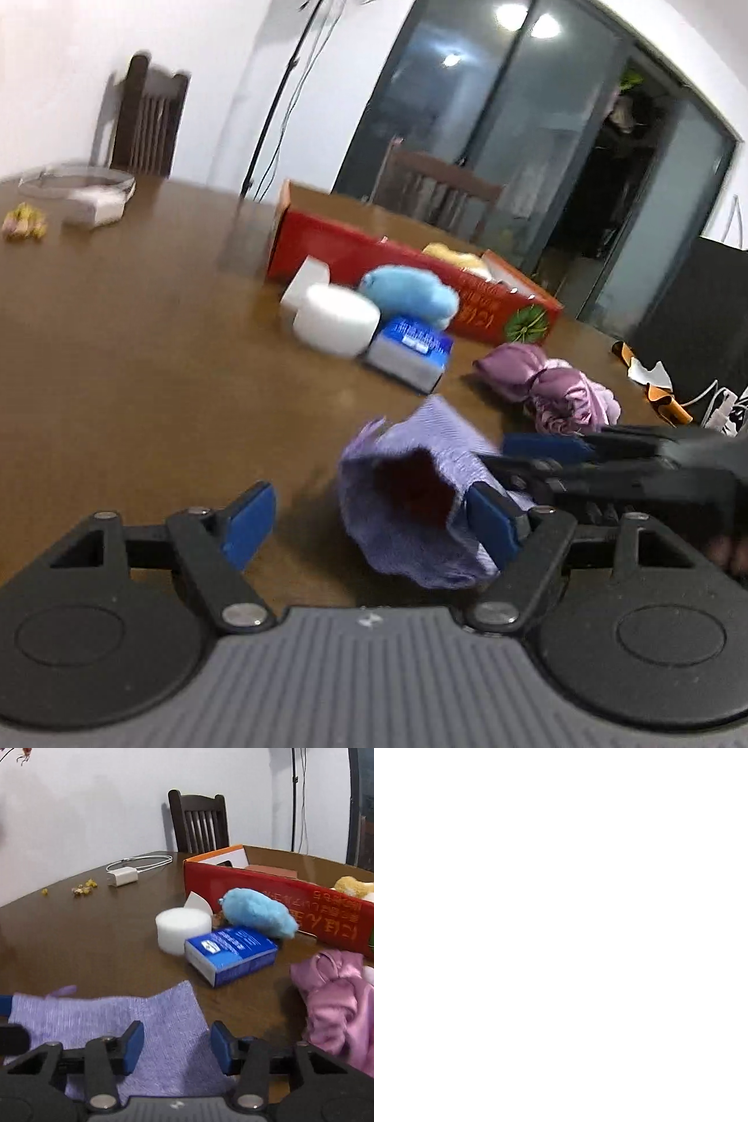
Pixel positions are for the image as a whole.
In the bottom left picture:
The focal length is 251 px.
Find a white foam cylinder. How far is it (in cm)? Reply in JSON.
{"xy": [182, 930], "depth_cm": 24.6}
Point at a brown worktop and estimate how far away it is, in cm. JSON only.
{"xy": [76, 945], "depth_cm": 29.7}
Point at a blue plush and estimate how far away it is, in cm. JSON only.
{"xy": [258, 912], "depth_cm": 22.8}
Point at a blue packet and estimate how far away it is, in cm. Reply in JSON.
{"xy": [231, 954], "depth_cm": 21.1}
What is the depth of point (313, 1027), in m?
0.121
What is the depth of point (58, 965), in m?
0.262
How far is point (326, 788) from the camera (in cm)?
118.5
